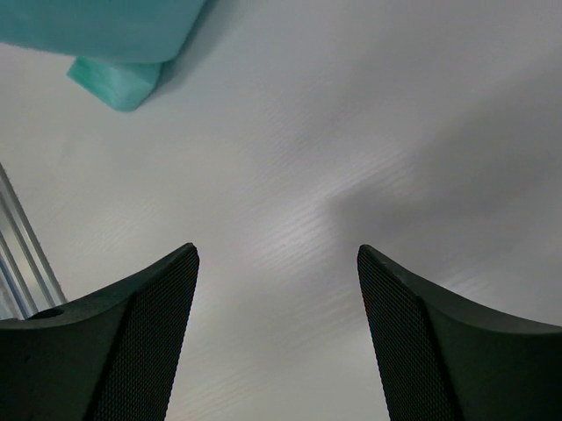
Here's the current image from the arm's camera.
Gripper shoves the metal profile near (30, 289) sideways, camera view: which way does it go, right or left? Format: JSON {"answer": "left"}
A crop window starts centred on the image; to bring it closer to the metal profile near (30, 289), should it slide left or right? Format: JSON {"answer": "left"}
